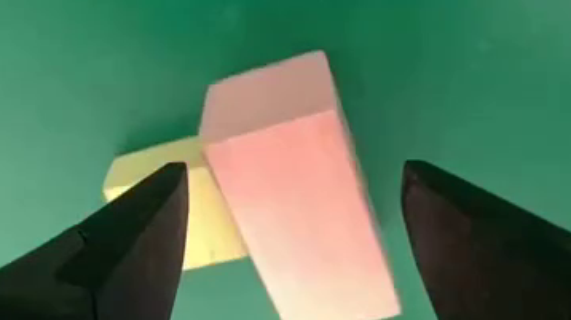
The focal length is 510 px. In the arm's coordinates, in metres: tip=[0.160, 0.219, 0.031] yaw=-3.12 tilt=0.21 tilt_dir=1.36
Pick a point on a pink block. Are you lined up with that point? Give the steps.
Pink block: at (292, 191)
Going straight down, the gripper lands at: (291, 179)
Gap right in the image ~ 0.000 m
Gap up in the image ~ 0.000 m
Image right, in the arm's axes = (cos(yaw), sin(yaw)) = (cos(-3.12), sin(-3.12)) = (-1.000, -0.022)
Image up, in the arm's axes = (-sin(yaw), cos(yaw)) = (0.022, -1.000)
Move = gap right * image right + gap up * image up = 0.000 * (-1.000, -0.022) + 0.000 * (0.022, -1.000) = (0.000, 0.000) m
New position = tip + move = (0.160, 0.219) + (0.000, 0.000) = (0.160, 0.219) m
Length of the move = sqrt(0.000**2 + 0.000**2) = 0.000 m
Lined up (within 0.02 m)? 0.000 < 0.02, so yes
